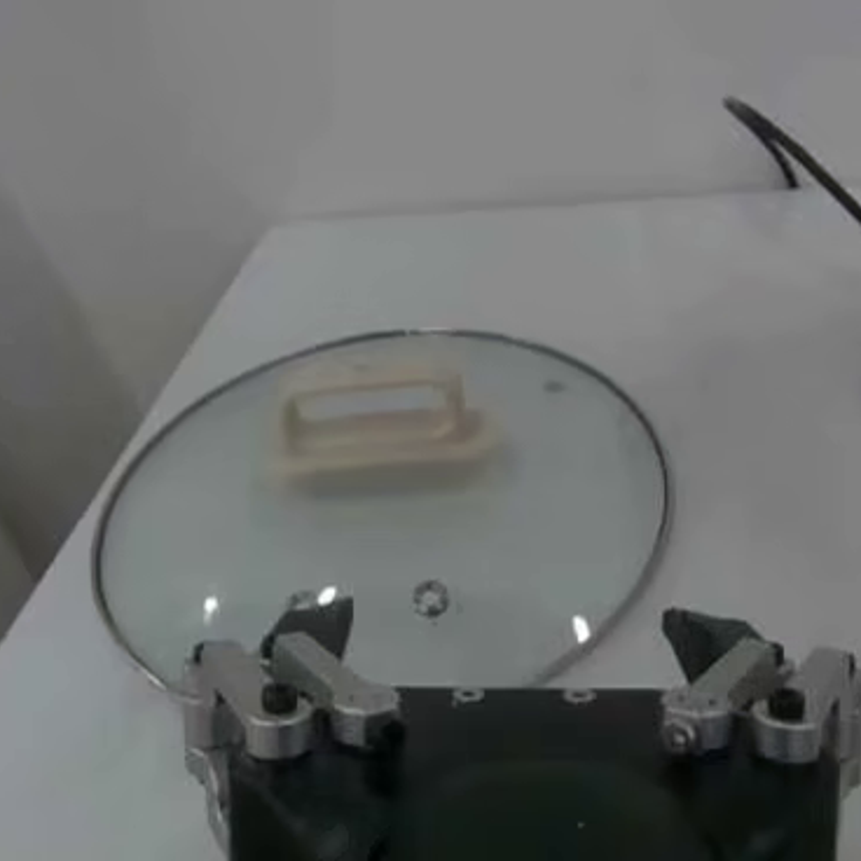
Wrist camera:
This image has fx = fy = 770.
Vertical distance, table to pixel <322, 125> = 7.8 centimeters.
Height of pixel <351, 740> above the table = 14.8 centimeters.
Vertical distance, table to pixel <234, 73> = 12.3 centimeters.
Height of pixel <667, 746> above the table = 14.3 centimeters.
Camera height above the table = 26.1 centimeters.
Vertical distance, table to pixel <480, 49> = 12.4 centimeters.
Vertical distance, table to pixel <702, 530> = 0.0 centimeters.
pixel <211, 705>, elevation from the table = 14.3 centimeters.
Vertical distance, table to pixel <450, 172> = 3.2 centimeters.
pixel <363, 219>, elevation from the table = 0.0 centimeters.
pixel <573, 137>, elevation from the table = 5.3 centimeters.
